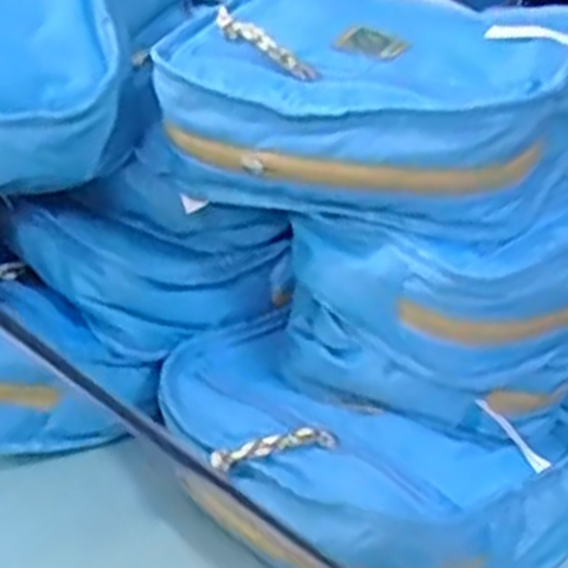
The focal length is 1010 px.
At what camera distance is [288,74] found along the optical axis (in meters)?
0.535

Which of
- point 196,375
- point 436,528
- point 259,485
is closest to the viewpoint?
point 436,528

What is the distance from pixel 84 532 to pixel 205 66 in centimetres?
26.3

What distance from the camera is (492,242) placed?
0.507m

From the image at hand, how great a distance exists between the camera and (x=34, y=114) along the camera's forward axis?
0.547 meters

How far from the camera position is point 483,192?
1.609ft

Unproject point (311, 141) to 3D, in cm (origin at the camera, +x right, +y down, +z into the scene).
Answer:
(1.4, -7.2, 51.7)

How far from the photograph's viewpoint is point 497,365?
0.524m

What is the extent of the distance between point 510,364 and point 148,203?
24.1cm

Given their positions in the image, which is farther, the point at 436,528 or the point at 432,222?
the point at 432,222

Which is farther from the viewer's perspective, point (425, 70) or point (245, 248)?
point (245, 248)

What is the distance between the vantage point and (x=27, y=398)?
55.3 centimetres

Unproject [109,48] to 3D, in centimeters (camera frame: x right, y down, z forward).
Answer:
(-9.6, -12.9, 56.1)

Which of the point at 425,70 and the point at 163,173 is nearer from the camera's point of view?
the point at 425,70

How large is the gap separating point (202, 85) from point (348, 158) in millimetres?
86

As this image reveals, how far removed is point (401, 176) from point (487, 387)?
0.121 meters

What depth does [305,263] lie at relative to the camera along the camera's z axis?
56.2 cm

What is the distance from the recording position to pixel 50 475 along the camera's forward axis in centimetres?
58.8

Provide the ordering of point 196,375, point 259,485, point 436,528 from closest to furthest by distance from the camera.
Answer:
1. point 436,528
2. point 259,485
3. point 196,375

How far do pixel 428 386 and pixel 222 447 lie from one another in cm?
11.3

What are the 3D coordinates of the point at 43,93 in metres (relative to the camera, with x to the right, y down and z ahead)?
(-0.130, -0.102, 0.552)

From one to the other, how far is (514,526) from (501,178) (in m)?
0.168

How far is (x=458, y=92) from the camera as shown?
50.5 cm
